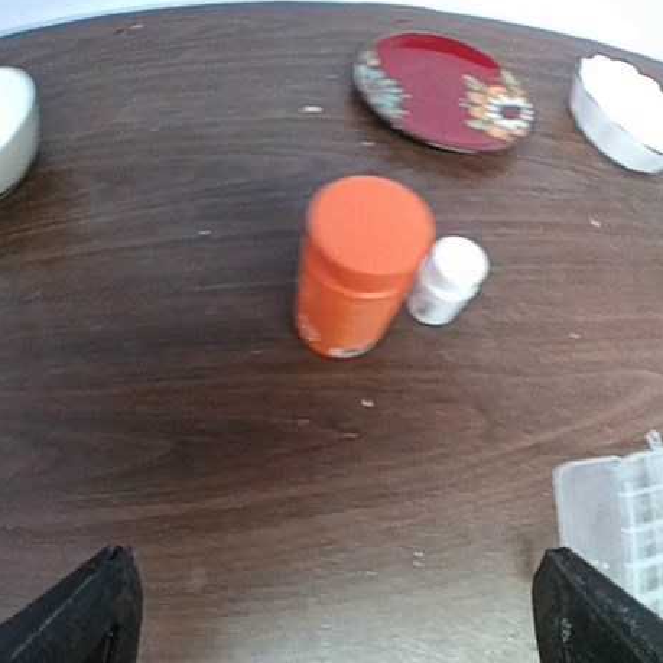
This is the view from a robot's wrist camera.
How far ahead, along the approach direction, is the orange bottle located at (370, 233) from the gripper fingers (millimeters)? No need to be exact.
=> 135 mm
How far ahead, along the approach direction, is the small white bottle located at (454, 272) from the gripper fingers (millimeters)? No need to be exact.
=> 184 mm
what correction lines the end effector up with the orange bottle located at (370, 233)? horizontal and vertical
Use millimeters. No need to be exact.
=> 13 mm right; 42 mm up
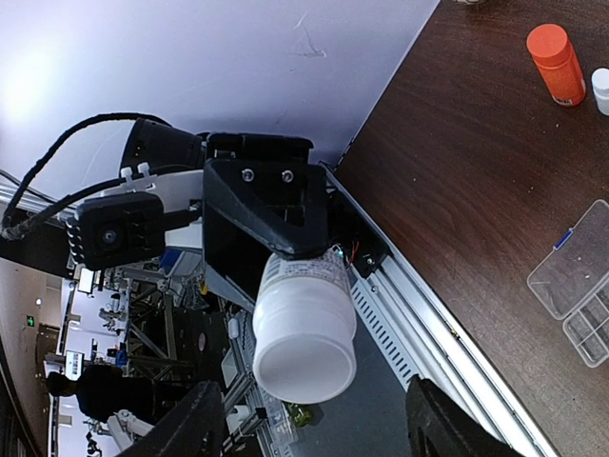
How far ahead, along the approach direction, is the bottle located at (550, 48) from the gripper fingers (millimeters)? No need to be exact.
=> 236 mm
what correction lines the end effector up with the bottle located at (550, 48)? horizontal and vertical
Use millimeters. No need to be exact.
=> 256 mm right; 165 mm up
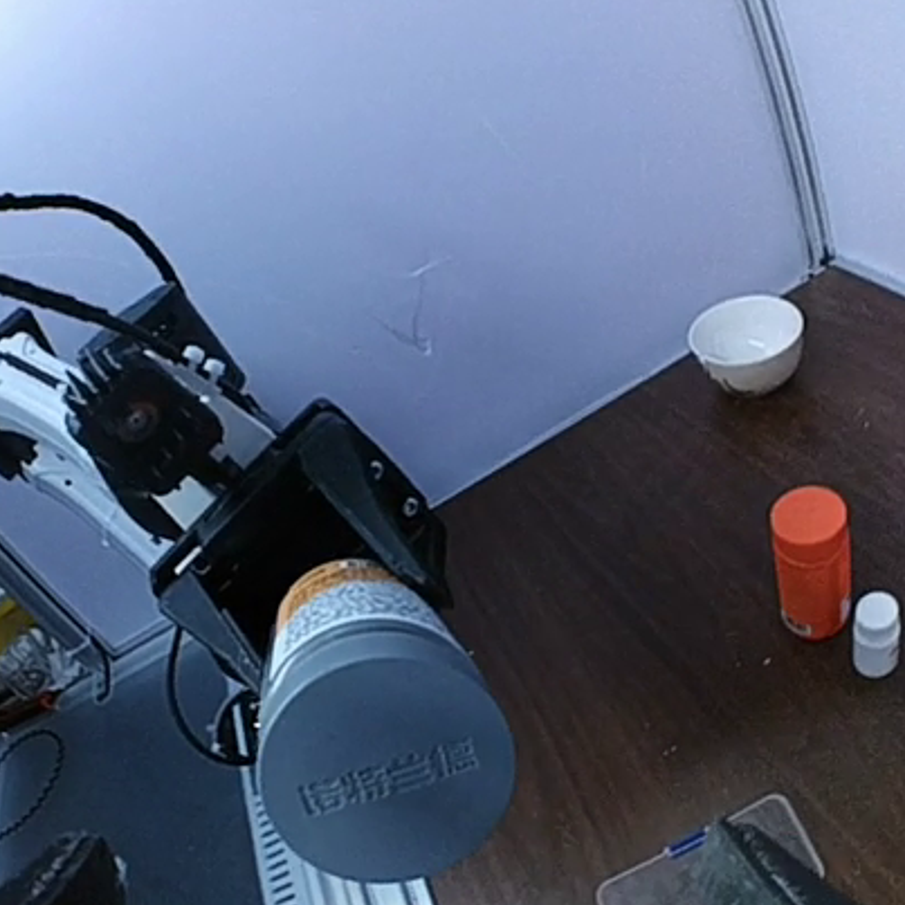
How far ahead, along the approach direction, is the orange-capped bottle located at (811, 542) from the gripper fingers (millimeters)? No need to be exact.
=> 309 mm
